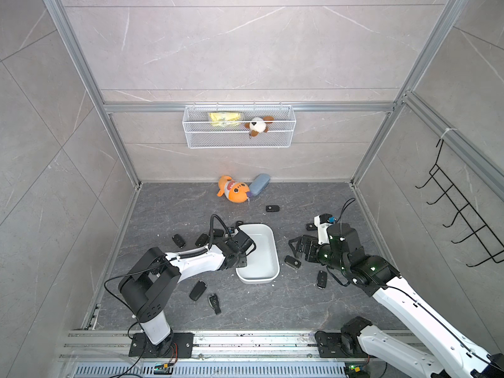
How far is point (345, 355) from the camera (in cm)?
72.8
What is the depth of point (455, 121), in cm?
72.5
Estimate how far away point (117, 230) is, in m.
1.101
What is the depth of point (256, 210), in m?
1.115
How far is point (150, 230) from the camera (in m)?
1.047
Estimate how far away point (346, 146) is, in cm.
111.0
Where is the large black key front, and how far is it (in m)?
(198, 289), 0.866 m
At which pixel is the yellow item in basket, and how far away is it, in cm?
(216, 119), 85.6 cm
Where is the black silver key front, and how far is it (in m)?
(214, 301), 0.831 m
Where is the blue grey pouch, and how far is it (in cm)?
(260, 182), 119.7 cm
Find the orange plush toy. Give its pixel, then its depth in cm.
(234, 191), 107.4 cm
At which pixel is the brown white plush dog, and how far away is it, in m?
(257, 124), 0.872 m
